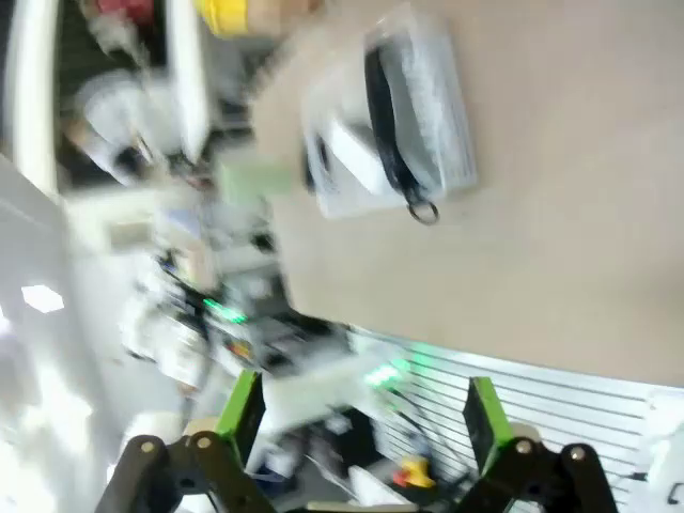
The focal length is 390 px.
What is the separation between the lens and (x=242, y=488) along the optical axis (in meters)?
0.08

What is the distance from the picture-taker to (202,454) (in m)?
0.09

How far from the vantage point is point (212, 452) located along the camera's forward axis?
3.73 inches

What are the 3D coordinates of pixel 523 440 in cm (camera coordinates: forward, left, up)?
(9.6, -5.4, -5.0)

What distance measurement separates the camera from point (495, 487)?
0.08 metres

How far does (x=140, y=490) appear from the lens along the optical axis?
0.08m

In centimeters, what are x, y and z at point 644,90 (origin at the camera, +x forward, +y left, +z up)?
(22.0, -25.2, 14.6)

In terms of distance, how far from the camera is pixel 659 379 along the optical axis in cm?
25.9

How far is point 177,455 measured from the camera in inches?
3.77

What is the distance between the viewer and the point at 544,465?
8.8 cm

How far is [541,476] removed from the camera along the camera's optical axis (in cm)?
8.4
